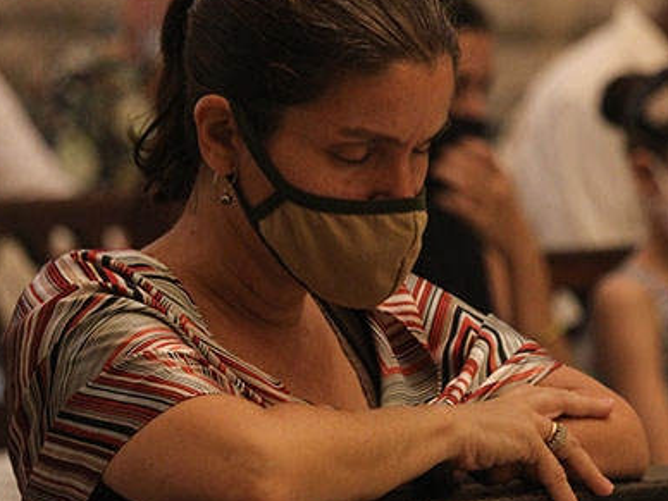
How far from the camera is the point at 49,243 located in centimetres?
993

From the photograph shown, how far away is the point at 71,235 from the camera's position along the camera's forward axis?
33.1 feet

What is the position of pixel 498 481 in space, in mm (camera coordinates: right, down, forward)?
(163, 228, 3635)

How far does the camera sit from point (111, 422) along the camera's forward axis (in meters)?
3.53

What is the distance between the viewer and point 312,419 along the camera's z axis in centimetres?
346

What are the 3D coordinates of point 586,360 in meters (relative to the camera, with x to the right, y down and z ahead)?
(0.55, 0.24, 7.94)

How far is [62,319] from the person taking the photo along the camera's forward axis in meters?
3.69

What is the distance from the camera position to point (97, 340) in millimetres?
3611

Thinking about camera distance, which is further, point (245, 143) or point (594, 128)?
point (594, 128)

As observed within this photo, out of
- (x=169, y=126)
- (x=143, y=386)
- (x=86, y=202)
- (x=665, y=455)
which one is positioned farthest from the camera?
(x=86, y=202)

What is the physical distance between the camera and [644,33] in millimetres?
12361

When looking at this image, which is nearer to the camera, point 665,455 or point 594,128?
point 665,455

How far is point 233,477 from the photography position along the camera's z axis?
327 centimetres

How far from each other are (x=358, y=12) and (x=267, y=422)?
1.73 ft

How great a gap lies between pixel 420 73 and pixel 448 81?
9 cm

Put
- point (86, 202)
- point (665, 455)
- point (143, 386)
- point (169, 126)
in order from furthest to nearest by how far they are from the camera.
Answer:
point (86, 202) → point (665, 455) → point (169, 126) → point (143, 386)

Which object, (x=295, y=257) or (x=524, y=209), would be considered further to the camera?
(x=524, y=209)

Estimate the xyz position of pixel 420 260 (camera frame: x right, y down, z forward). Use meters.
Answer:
(0.13, 0.02, 5.66)

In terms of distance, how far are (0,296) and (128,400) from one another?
23.0 feet

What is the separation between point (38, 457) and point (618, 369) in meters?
3.38

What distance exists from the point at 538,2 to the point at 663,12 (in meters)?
3.09

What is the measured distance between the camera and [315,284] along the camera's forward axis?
3.84m

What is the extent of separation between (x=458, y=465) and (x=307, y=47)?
455 millimetres
